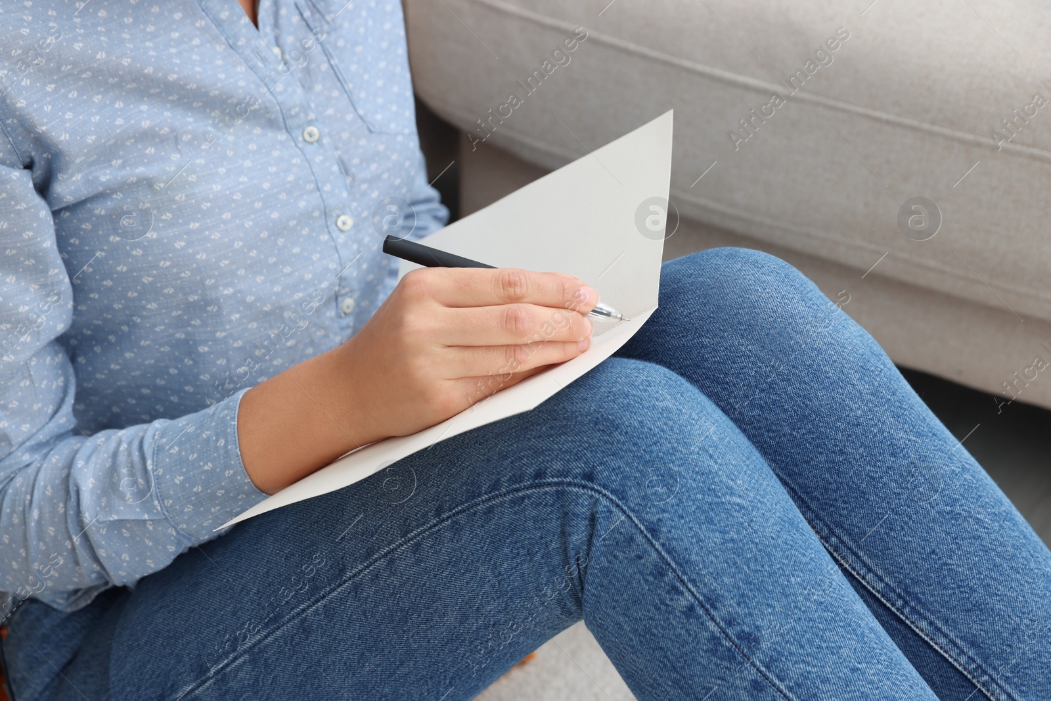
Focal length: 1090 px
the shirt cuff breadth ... 59 mm
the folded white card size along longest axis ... 324 mm
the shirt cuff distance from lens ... 534 mm
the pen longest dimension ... 137 mm
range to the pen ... 579 mm
